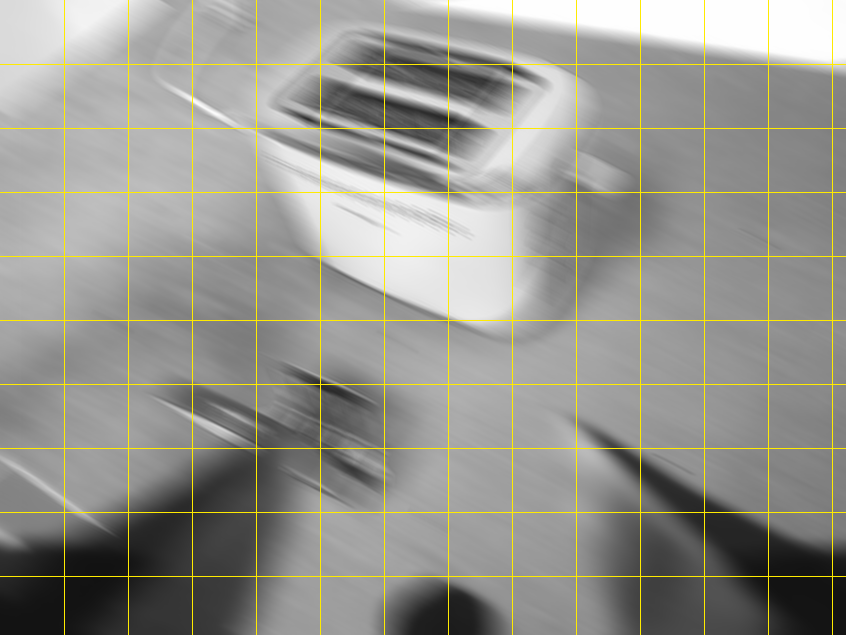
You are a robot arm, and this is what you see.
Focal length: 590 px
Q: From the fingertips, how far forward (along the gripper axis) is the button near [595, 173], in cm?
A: 34.0 cm.
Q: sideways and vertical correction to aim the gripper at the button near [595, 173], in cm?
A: Right: 11.8 cm / up: 1.1 cm.
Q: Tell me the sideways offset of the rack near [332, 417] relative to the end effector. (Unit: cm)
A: Left: 8.3 cm.
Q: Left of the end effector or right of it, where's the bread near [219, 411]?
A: Left.
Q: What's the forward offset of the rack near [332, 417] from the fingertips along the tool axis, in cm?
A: 31.9 cm.
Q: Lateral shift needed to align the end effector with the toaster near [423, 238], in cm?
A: Left: 0.7 cm.
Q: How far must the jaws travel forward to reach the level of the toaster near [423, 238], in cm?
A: 32.6 cm.
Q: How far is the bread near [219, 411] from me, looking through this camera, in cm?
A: 36.2 cm.
